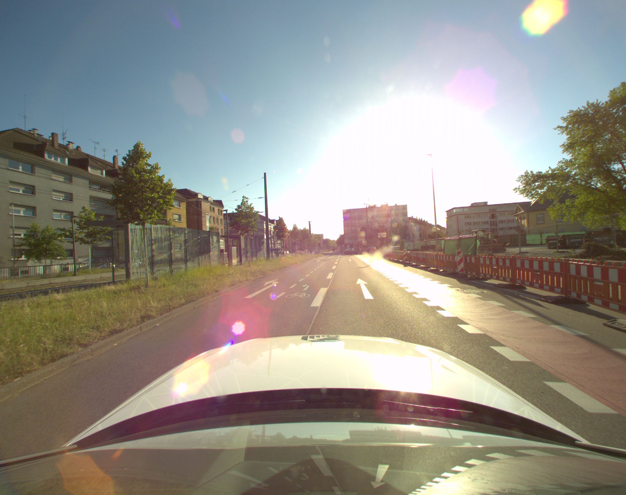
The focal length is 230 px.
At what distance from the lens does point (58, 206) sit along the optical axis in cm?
3329

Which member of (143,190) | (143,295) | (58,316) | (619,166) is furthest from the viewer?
(619,166)

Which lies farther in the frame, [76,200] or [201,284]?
[76,200]

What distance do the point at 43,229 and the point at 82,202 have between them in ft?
22.0

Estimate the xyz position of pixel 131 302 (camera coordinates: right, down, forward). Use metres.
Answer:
(-5.22, 1.57, 6.56)

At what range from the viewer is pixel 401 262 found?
22748mm

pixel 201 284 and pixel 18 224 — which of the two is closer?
pixel 201 284

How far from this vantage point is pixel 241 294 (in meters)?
8.52

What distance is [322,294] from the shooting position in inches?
311

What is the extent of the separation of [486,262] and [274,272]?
11.4m

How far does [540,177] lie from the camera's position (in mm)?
31278

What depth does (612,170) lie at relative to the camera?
101 ft

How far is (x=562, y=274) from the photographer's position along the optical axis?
625 cm

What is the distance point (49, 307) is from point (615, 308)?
1293 cm

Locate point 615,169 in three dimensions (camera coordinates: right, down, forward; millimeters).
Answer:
(43311, -11031, 34033)

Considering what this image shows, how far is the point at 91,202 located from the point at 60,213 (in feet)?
18.5

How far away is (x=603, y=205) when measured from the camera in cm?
3086

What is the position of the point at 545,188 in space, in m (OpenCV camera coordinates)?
(32.43, -8.10, 33.25)

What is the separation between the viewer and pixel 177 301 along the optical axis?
6.78 m

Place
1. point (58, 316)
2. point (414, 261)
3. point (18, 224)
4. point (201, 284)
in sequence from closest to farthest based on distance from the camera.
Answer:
point (58, 316)
point (201, 284)
point (414, 261)
point (18, 224)

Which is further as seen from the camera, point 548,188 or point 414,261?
point 548,188

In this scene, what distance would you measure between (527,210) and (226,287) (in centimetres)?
7992

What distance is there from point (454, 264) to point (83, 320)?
14427 mm
